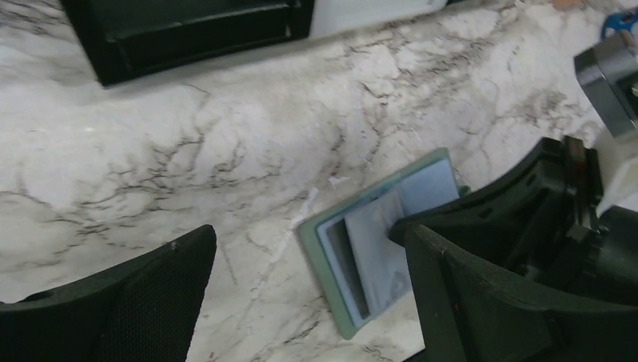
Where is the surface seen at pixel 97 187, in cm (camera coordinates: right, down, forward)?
(-12.6, 0.3, 19.8)

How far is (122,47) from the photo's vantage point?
6.40 inches

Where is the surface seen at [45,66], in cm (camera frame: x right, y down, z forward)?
(-14.3, -6.0, 18.5)

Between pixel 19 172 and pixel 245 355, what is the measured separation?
6.90 inches

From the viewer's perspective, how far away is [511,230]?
7.63 inches

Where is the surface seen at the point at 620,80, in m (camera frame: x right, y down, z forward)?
(0.127, -0.042, 0.142)

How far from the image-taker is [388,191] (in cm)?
27.7

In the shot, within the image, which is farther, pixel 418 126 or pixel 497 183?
pixel 418 126

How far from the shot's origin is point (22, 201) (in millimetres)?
183

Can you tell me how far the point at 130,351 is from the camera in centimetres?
8.3

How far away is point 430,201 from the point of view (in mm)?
303

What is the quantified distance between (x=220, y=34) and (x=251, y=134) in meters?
0.069

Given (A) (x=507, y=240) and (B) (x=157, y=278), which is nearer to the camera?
(B) (x=157, y=278)

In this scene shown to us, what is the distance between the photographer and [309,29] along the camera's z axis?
0.698 ft

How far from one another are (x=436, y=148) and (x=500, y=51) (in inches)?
5.10

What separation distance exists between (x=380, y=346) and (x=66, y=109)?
0.284 m

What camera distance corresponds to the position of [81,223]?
195 millimetres

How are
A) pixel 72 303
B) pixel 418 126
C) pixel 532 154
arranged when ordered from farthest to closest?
pixel 418 126, pixel 532 154, pixel 72 303

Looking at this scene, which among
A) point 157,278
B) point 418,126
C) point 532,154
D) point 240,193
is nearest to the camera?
point 157,278

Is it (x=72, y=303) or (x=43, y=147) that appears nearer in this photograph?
(x=72, y=303)

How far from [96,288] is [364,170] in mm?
220

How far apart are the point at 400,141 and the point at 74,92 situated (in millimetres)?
227

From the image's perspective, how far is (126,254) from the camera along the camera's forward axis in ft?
0.676
